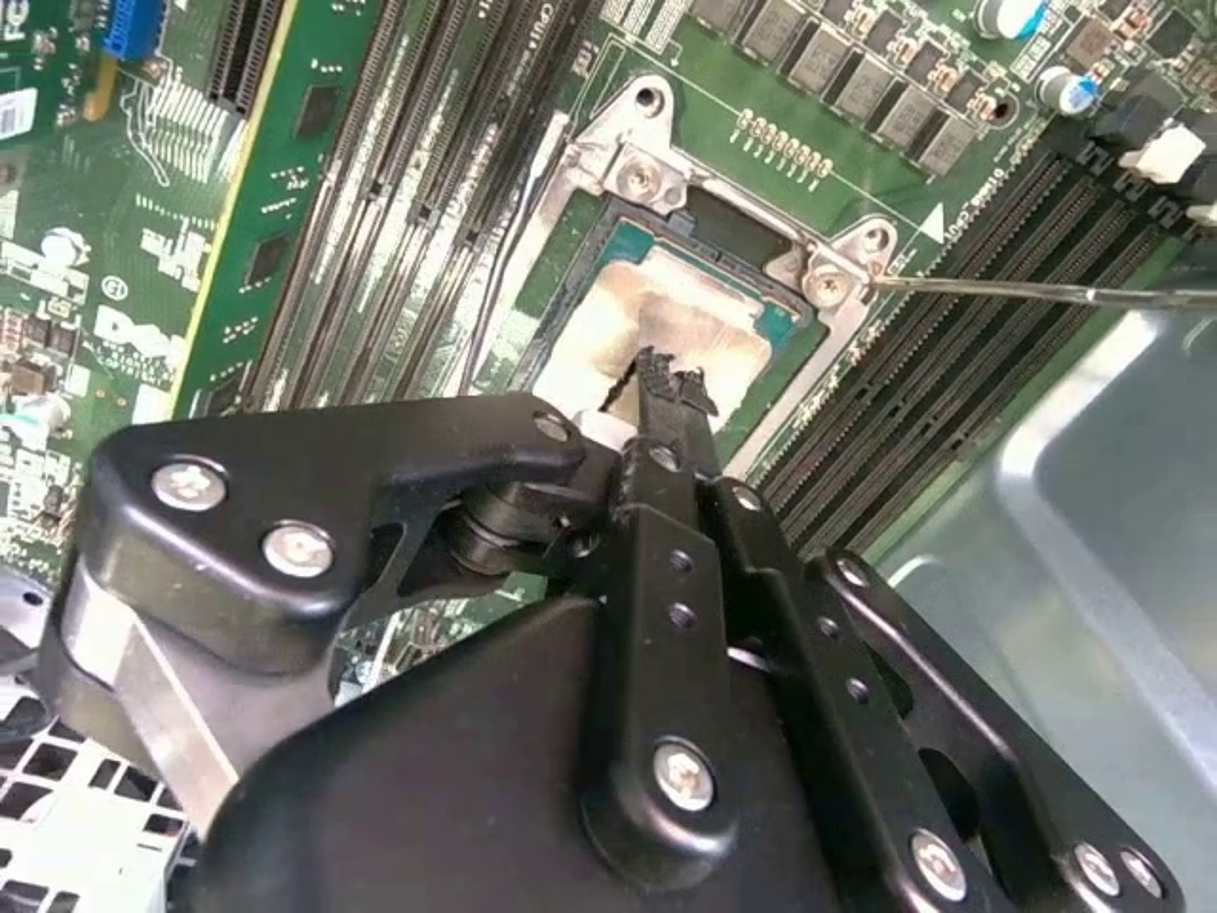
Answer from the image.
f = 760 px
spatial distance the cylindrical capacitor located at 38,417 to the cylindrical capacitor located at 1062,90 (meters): 0.22
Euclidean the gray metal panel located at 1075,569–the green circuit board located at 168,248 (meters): 0.21
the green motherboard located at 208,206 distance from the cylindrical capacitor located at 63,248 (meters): 0.03
